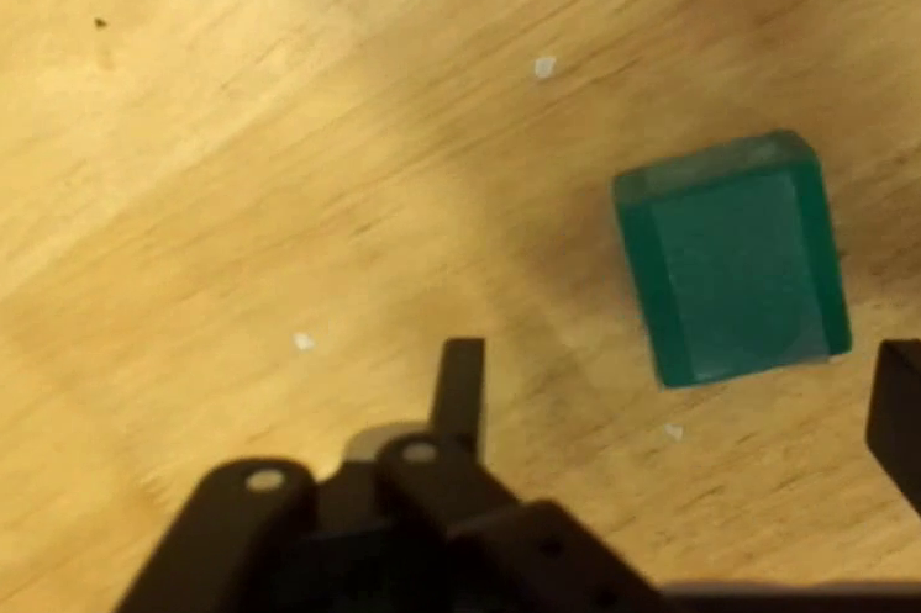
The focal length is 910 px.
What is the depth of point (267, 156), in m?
0.197
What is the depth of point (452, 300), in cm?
20.5
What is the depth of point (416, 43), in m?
0.185
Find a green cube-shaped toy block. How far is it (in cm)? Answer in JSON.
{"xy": [726, 226], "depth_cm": 16.4}
